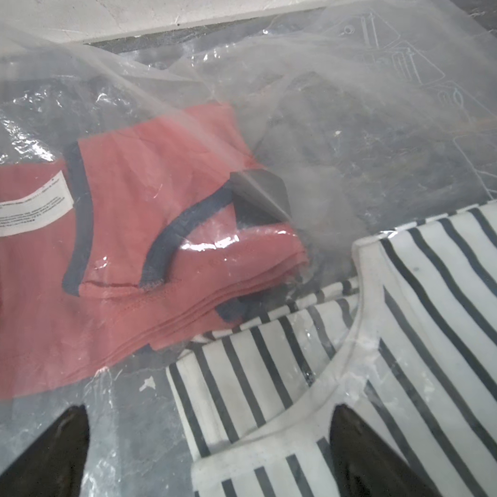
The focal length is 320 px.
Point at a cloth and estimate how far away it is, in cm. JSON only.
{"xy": [77, 291], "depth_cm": 22.9}
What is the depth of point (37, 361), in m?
0.22
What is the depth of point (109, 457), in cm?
19.1
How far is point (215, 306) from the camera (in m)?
0.21
